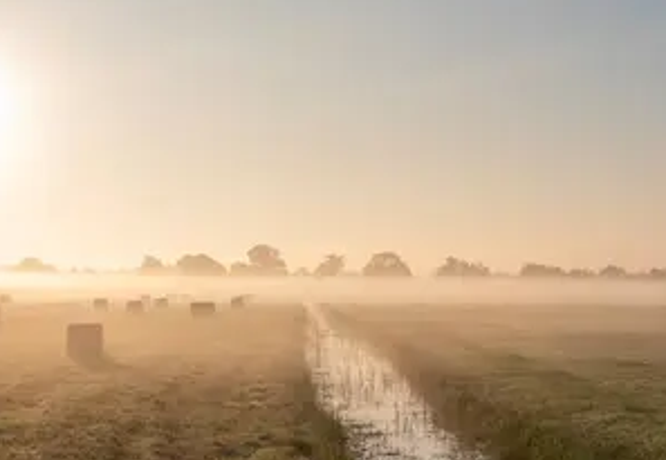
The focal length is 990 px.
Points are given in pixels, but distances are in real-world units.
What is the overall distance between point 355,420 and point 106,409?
905cm

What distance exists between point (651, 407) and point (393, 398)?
38.0 feet

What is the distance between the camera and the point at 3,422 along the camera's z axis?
28.5 meters

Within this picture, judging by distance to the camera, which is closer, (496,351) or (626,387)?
(626,387)

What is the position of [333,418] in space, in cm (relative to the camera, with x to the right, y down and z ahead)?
(-3, 654, 3457)

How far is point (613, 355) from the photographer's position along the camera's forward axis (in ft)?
192

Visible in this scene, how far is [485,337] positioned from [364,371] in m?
25.6

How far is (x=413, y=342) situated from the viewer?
2895 inches

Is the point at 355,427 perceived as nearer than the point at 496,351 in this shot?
Yes

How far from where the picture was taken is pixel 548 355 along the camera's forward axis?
58595 mm

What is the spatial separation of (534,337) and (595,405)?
42.9 meters

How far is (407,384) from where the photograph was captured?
48.5 meters

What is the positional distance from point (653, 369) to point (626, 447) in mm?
24198

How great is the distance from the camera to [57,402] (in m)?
33.4

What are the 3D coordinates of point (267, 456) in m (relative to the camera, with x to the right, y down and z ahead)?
(-1.70, 5.88, 25.71)

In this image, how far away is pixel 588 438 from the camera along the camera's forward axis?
28263 millimetres

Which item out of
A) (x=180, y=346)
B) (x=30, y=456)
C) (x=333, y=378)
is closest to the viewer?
(x=30, y=456)

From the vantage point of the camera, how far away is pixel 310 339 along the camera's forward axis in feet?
257

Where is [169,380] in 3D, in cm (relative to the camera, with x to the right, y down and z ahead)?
(-691, 636, 4139)

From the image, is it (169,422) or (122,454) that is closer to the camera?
(122,454)

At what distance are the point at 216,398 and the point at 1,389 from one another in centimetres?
805

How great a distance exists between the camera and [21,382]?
38.6 metres

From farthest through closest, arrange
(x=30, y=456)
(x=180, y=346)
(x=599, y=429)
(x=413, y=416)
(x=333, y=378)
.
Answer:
1. (x=180, y=346)
2. (x=333, y=378)
3. (x=413, y=416)
4. (x=599, y=429)
5. (x=30, y=456)
